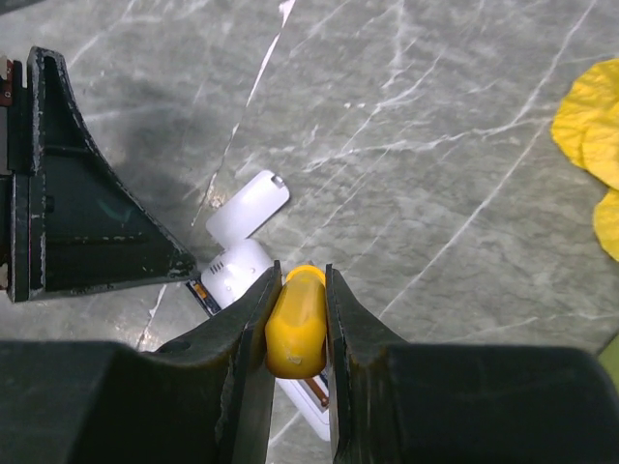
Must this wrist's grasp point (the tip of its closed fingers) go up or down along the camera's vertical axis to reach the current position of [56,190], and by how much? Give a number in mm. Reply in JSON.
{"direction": "up", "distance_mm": 35}

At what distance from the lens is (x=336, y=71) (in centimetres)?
28.8

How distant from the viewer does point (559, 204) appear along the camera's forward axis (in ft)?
0.95

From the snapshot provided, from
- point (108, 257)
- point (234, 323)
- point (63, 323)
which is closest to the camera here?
point (234, 323)

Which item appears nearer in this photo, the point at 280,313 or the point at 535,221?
the point at 280,313

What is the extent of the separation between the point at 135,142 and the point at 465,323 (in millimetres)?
269

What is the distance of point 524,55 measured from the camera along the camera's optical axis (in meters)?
0.30

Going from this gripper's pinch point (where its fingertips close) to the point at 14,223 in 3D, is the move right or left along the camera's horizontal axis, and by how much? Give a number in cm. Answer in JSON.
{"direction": "left", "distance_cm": 10.9}

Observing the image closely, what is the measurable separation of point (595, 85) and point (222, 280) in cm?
29.8

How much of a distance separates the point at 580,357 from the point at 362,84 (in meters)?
0.28

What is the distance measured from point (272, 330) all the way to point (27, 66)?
145mm

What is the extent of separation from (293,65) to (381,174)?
10.6 cm

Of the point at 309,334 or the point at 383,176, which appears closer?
the point at 309,334

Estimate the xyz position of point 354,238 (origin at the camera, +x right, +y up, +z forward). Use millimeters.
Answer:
(27, -6, 273)

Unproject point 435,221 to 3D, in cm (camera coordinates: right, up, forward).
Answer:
(8.7, 0.6, 27.9)

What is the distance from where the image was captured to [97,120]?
269mm

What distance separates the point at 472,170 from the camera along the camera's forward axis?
11.27 inches

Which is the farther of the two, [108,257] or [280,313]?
[108,257]

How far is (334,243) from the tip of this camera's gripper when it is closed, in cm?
12.4

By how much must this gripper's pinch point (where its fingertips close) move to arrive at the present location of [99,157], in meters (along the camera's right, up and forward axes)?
(-0.092, 0.051, 0.019)

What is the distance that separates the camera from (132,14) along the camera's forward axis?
0.28 m

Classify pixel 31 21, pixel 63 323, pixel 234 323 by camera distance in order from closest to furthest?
pixel 234 323 → pixel 63 323 → pixel 31 21

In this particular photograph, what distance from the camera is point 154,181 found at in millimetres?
267

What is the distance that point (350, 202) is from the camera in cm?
27.6

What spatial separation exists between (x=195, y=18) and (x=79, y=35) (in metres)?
0.09

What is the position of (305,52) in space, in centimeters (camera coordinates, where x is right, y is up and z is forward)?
(-0.9, 13.5, 28.8)

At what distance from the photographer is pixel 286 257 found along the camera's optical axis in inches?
10.54
